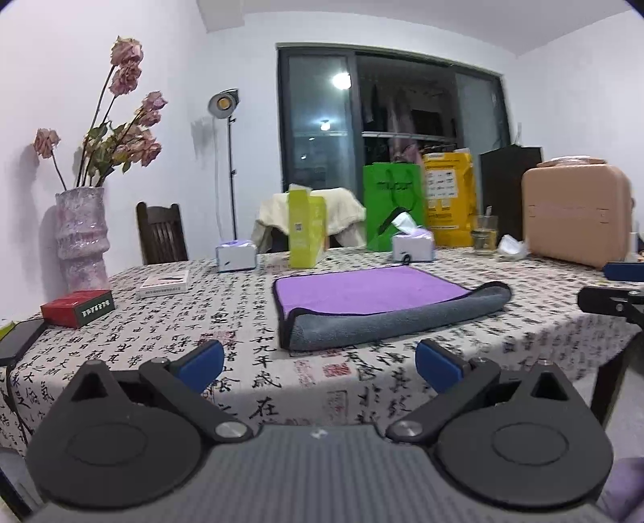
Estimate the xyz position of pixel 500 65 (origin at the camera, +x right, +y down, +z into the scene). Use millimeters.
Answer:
(1974, -2223, 2278)

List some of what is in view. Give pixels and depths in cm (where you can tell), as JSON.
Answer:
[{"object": "dark-framed sliding glass door", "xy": [323, 161]}, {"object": "calligraphy-print tablecloth", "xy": [240, 322], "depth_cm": 37.6}, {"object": "thin black stand", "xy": [232, 173], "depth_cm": 195.7}, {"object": "dark wooden slat-back chair", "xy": [161, 236], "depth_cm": 114.8}]

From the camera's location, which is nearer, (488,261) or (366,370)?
(366,370)

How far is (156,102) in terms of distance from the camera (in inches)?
22.49

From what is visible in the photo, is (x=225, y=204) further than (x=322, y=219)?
Yes

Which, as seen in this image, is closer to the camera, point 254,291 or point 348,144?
point 254,291

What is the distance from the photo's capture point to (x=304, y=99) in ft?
7.344

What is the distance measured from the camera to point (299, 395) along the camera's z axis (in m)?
0.229

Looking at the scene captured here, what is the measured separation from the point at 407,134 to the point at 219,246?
2.966m

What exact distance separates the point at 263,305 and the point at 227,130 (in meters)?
1.875

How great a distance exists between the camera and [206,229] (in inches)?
78.63

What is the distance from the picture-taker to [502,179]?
2.668 ft

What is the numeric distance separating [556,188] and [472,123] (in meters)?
2.500

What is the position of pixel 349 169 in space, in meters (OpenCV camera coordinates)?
(0.244, -0.832, 2.423)

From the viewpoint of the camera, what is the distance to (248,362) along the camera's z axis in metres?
0.270

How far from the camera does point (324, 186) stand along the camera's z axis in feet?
7.971

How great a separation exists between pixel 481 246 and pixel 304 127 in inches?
78.80

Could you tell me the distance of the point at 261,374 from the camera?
0.812ft
